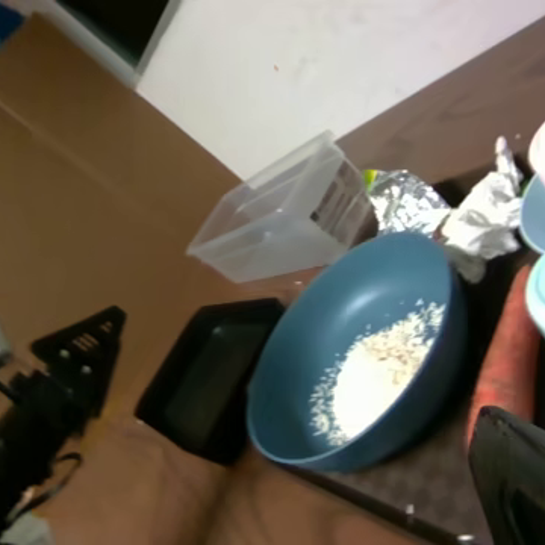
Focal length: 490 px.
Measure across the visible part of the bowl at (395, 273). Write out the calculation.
Real size ≈ 18.8 cm
Opposite edges: (281, 463), (446, 257)
Size in the image = √((446 - 281)² + (463 - 257)²) = 264 px
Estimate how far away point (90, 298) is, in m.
0.99
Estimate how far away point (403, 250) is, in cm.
38.4
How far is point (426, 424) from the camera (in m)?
0.30
